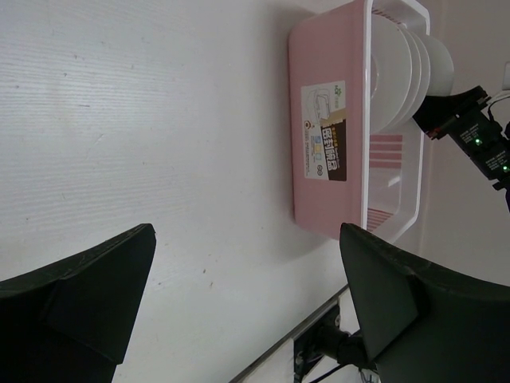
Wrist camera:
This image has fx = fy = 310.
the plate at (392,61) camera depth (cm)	43.1
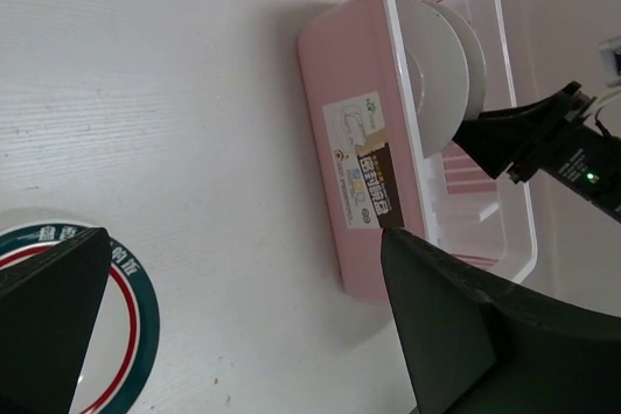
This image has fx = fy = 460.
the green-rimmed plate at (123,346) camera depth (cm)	38.0
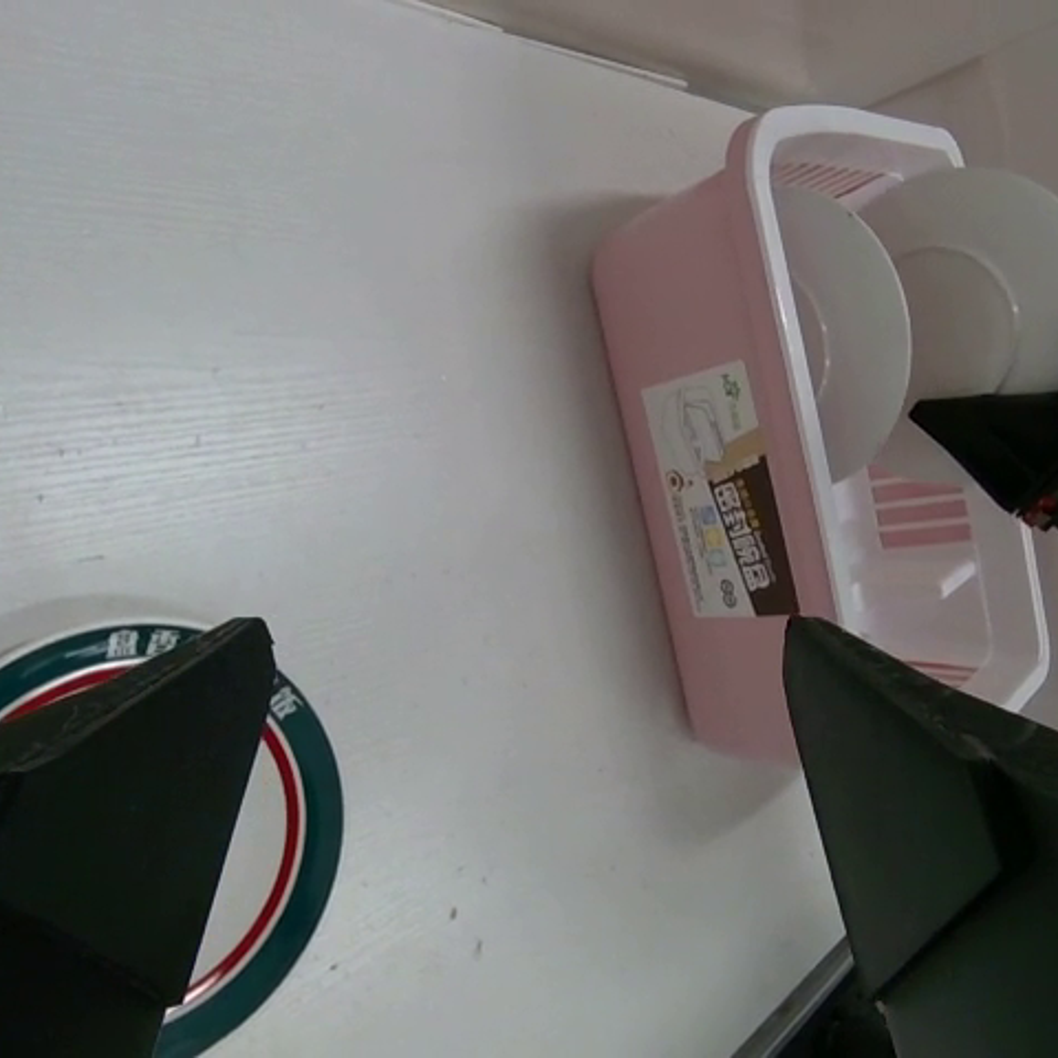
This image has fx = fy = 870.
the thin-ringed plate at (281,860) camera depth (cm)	37.9
